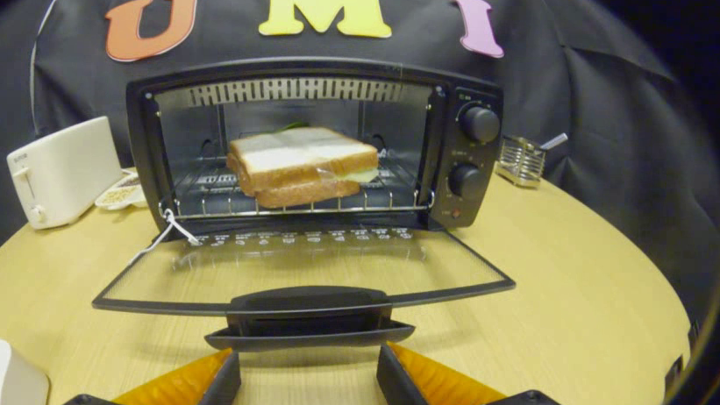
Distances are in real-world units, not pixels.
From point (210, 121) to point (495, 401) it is 45 cm.
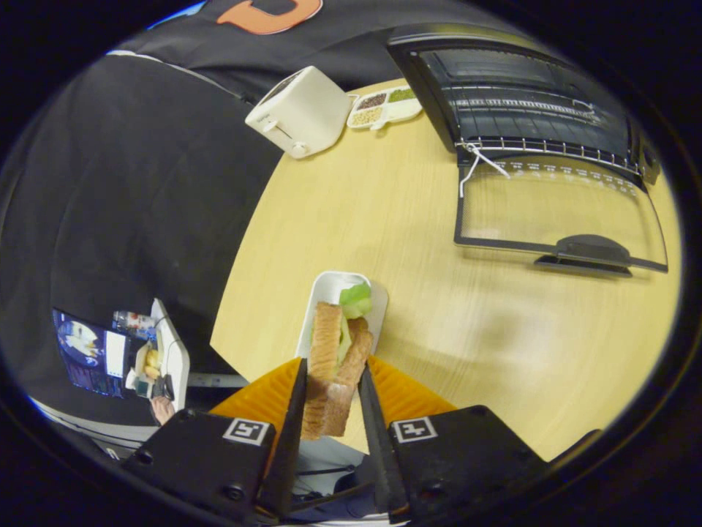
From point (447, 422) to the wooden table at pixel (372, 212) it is 30 cm.
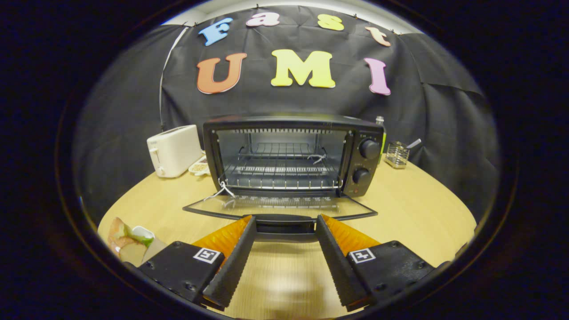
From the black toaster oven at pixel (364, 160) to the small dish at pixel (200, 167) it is 50 cm.
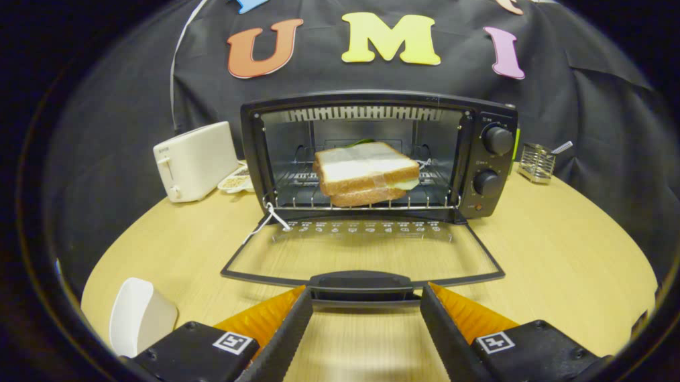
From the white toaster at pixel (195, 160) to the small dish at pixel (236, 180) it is 12 cm.
